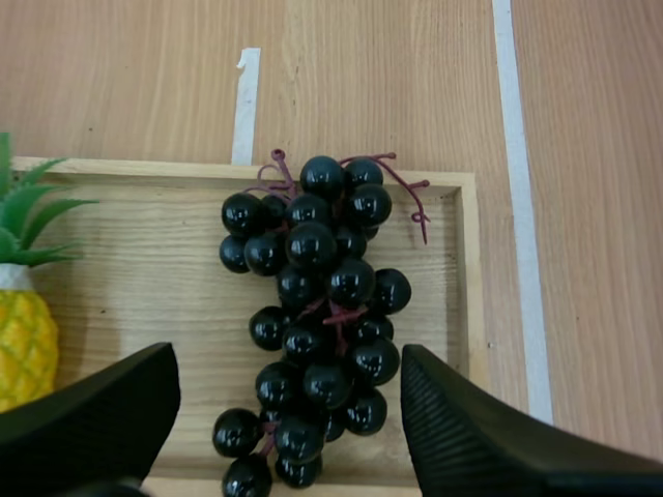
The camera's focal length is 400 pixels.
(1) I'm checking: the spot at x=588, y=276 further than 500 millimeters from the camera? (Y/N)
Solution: N
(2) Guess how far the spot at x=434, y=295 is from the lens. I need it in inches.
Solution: 8.4 inches
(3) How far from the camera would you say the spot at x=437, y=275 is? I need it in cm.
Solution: 21.4 centimeters
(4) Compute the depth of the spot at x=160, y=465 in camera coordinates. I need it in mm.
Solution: 192 millimeters
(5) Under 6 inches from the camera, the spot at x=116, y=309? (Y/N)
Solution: N
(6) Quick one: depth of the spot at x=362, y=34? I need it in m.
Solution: 0.258 meters
